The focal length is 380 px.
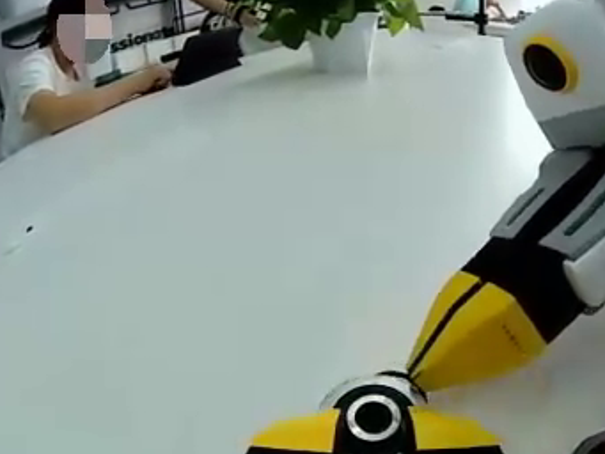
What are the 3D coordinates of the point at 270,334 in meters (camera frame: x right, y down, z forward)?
(-0.017, 0.053, 0.182)

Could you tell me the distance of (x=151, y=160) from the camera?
1.416 feet

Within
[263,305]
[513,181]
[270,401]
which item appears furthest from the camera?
[513,181]

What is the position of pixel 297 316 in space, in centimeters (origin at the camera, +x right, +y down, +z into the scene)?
(-0.4, 4.6, 19.0)

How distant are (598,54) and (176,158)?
0.415 m

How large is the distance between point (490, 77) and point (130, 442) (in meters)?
0.767

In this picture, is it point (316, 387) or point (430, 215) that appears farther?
point (430, 215)

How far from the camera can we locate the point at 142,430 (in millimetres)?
143

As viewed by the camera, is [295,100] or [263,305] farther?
[295,100]

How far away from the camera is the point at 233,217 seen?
0.935ft

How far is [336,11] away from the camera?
0.625 metres

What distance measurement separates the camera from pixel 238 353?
175mm

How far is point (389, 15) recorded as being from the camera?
664 mm

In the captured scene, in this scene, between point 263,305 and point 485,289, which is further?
point 263,305

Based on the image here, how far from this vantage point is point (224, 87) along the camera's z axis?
29.46 inches

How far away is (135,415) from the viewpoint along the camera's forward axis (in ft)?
0.493

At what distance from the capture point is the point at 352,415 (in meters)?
0.115

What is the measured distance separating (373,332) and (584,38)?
0.159 m

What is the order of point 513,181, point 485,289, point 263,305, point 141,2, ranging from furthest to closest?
1. point 141,2
2. point 513,181
3. point 263,305
4. point 485,289

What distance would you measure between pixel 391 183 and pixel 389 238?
75mm

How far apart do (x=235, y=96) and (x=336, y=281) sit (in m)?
0.541

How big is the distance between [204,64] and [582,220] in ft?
3.228

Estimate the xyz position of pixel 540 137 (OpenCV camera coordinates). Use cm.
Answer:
(26.4, -10.7, 35.5)
